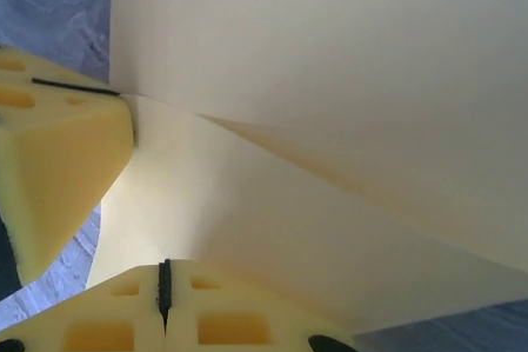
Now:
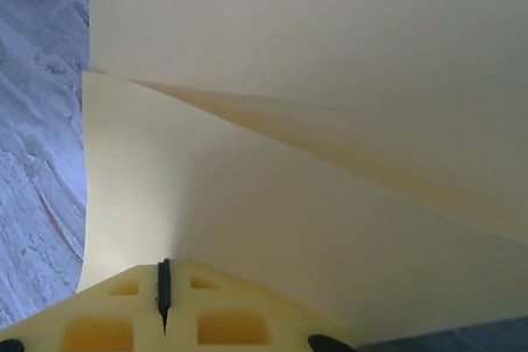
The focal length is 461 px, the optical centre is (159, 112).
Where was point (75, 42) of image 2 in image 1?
[80, 63]
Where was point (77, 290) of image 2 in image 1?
[85, 281]
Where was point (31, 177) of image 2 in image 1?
hidden
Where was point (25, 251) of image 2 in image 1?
hidden
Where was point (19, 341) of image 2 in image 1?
on the gripper
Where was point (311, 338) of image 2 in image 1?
on the gripper
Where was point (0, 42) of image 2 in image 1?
hidden
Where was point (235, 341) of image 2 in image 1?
on the gripper
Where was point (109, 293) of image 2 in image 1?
on the gripper
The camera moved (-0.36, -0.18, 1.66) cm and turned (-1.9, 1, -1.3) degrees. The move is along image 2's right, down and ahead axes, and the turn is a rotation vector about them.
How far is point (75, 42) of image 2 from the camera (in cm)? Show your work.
In image 1: (80, 63)
Lens distortion: small
Without the rotation = (80, 63) rotated by (1.9, -1, 1.3) degrees = (73, 45)
Shift in y = 45 − 42 = 3 px, too small to triangulate
Depth by eye ≈ 10.6 cm
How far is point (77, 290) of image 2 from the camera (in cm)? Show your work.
In image 1: (85, 281)
Lens distortion: small
Without the rotation = (85, 281) rotated by (1.9, -1, 1.3) degrees = (74, 263)
Shift in y = 263 − 290 = -27 px
Pixels from centre = 263 − 112 = 151 px
Depth = (focal length × move down − pixels from centre × move ahead) / shift = (461 × (-0.18) − 151 × 1.66) / (-27) = (-82.98 − 250.66) / (-27) = -333.64 / (-27) = 12.4 cm
